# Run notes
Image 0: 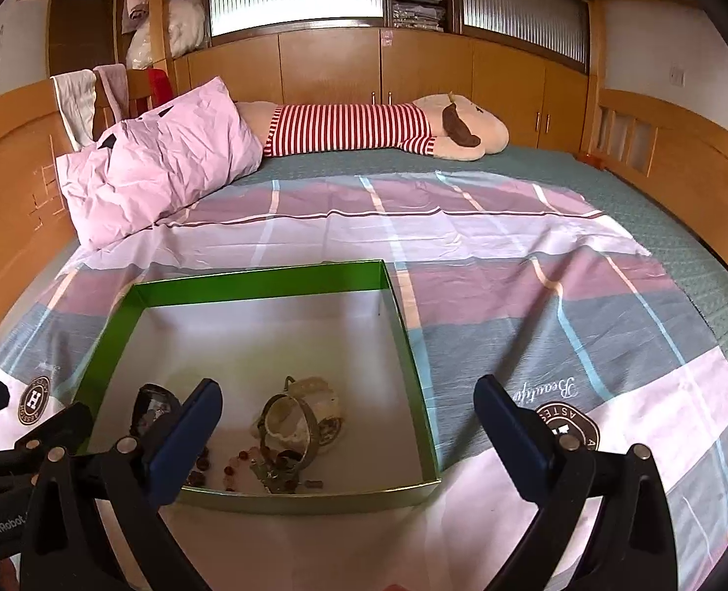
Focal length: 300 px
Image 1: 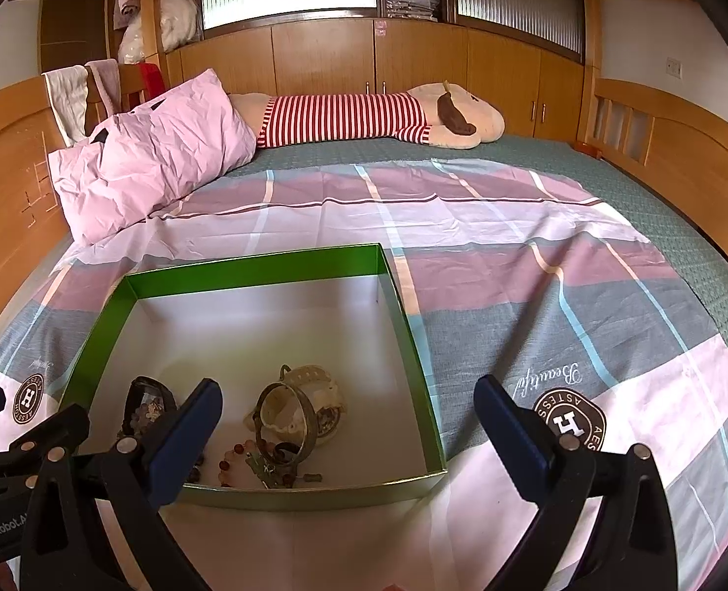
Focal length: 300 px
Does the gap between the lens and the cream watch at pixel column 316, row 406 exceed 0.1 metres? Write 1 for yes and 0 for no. 1
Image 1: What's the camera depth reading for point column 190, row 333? Close to 0.290 metres.
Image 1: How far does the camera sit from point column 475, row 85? Roughly 0.997 metres.
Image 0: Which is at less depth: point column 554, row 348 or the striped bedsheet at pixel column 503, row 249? Point column 554, row 348, by the look of it.
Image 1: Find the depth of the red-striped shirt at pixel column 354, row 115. The depth is 0.851 metres.
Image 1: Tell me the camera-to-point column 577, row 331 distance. Approximately 0.285 metres.
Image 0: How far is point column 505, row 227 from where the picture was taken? Depth: 0.504 metres.
